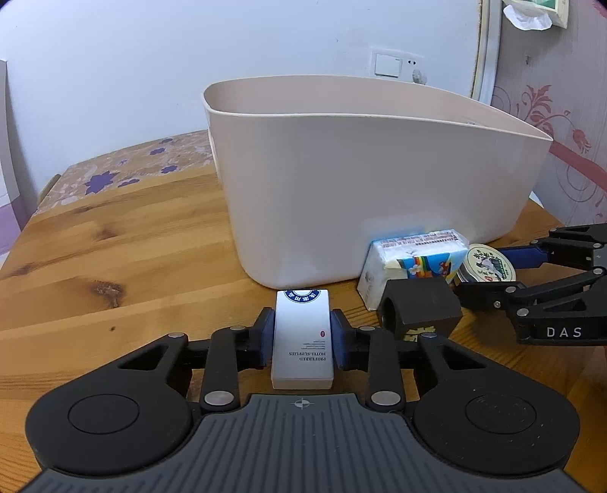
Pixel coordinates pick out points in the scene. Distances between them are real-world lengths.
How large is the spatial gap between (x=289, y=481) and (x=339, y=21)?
2.189ft

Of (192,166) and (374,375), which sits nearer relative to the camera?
(374,375)

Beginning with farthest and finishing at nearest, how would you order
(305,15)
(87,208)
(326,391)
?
(305,15), (87,208), (326,391)

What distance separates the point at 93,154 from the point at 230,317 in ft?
1.688

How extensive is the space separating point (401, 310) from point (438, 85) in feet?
2.474

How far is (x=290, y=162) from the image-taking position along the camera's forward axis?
0.117 m

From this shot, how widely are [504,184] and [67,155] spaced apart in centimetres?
68.8

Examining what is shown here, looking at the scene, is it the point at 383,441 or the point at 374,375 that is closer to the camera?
the point at 383,441

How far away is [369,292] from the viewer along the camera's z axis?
17.1cm

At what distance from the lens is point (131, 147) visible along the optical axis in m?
0.452

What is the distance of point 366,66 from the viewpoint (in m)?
0.535

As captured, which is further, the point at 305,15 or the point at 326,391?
the point at 305,15

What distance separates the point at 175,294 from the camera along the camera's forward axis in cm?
18.7

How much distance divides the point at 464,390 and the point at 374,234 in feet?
0.363

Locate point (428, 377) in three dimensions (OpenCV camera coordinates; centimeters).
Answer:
(3.8, 3.9, 7.3)

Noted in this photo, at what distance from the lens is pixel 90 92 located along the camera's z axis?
1.173ft

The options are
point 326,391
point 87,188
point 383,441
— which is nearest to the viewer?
point 383,441

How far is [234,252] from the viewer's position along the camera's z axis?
22.3cm

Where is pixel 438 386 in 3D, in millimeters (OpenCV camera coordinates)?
(35, 35, 61)

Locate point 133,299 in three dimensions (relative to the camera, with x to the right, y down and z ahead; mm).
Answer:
(-125, 37, 180)

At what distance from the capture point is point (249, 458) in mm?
42

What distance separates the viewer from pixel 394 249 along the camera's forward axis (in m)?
0.155

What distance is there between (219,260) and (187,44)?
0.445m
